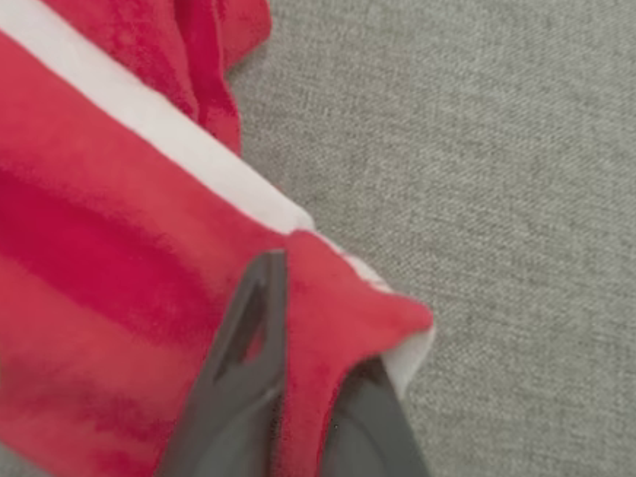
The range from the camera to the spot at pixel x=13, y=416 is 9.8 centimeters.
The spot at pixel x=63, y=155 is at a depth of 10.2 centimeters.
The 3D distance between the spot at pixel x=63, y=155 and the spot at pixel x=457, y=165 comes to 7.6 centimeters.
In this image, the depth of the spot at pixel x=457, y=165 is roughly 14.3 centimeters.
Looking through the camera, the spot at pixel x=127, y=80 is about 11.1 centimeters away.
